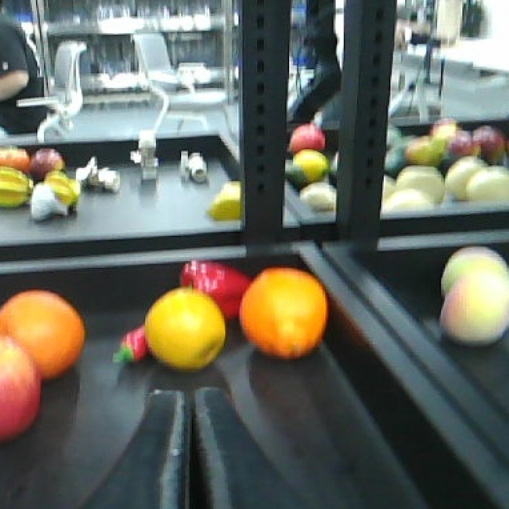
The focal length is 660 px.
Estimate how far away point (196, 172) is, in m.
1.51
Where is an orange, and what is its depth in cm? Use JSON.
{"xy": [284, 303], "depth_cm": 69.3}
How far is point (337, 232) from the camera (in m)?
0.94
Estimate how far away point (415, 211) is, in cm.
98.8
